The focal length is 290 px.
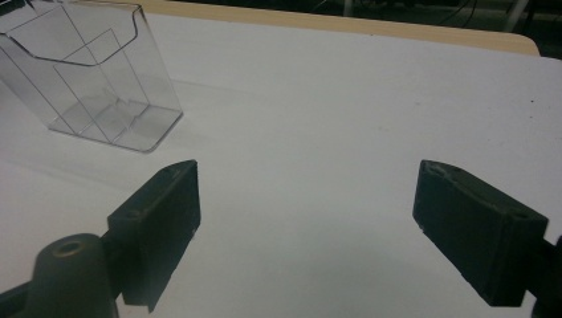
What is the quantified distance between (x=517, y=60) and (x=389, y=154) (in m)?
0.201

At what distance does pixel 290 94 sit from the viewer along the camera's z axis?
288 mm

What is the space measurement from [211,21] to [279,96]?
0.685 ft

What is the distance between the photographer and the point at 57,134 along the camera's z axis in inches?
10.83

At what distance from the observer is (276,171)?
0.227 m

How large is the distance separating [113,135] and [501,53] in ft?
1.315

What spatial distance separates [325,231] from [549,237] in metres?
0.138

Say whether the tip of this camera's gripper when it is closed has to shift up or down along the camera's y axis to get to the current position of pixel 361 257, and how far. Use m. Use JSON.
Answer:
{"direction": "down", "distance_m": 0.055}

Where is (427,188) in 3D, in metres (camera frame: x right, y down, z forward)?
(0.046, 0.009, 0.090)

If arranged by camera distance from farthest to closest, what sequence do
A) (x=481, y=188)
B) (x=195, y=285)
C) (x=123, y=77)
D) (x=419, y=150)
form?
1. (x=419, y=150)
2. (x=123, y=77)
3. (x=195, y=285)
4. (x=481, y=188)

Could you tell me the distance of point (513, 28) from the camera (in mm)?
1264

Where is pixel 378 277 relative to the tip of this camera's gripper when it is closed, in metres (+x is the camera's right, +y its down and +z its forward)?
(0.049, 0.064, 0.058)

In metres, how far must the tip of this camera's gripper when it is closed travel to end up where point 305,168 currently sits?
0.115

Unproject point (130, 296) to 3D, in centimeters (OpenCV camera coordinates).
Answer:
(-3.4, 3.1, 6.4)

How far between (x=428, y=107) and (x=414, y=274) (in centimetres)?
15.8

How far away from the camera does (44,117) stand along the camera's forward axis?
0.263 m

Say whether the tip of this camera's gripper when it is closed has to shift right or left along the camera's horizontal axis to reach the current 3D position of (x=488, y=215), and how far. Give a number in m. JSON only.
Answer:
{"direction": "right", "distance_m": 0.040}

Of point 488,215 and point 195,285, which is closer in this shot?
point 488,215

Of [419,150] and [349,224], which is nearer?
[349,224]

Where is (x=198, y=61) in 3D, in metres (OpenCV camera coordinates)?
(-0.098, -0.116, 0.343)

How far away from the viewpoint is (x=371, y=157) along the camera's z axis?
0.230m

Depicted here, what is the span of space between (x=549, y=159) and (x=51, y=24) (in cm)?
40.1

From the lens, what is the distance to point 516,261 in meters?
0.064

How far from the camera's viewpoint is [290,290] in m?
0.169

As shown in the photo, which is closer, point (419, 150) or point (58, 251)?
point (58, 251)

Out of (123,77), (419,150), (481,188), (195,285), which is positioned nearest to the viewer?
(481,188)

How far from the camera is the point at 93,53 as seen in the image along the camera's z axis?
22.1 cm
